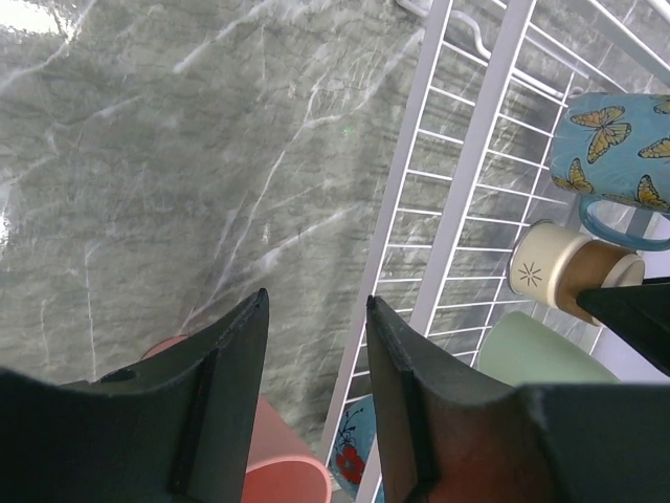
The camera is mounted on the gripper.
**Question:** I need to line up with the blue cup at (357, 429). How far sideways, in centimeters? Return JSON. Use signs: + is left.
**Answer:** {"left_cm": -2.4}

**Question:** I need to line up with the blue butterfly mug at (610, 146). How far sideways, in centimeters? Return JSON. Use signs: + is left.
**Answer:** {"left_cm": -22.4}

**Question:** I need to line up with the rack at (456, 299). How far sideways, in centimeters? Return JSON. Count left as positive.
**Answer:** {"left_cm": -13.4}

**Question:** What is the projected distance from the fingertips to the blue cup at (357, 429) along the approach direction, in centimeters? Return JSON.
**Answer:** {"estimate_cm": 1.4}

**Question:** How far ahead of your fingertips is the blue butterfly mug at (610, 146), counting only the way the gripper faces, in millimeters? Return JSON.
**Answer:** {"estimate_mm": 193}

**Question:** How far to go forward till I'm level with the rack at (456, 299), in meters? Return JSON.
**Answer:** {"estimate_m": 0.160}

